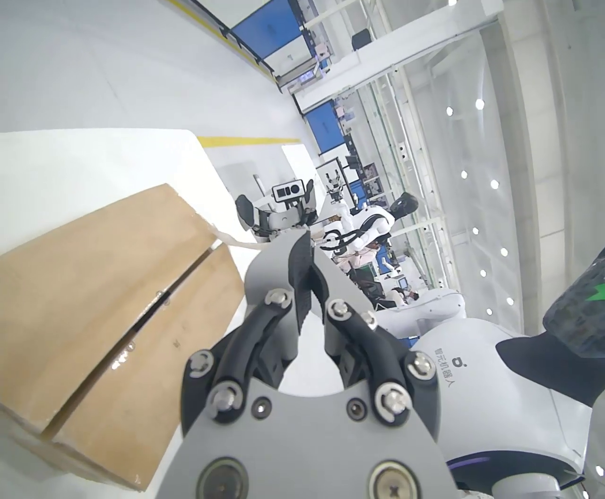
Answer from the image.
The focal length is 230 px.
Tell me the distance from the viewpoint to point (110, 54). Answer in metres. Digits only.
1.258
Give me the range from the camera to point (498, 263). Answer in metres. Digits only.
5.667
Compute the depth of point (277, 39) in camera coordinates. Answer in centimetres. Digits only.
372.6
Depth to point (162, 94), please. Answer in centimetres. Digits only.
159.9
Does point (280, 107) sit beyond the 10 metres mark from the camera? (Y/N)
N.
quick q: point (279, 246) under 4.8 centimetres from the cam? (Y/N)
N.
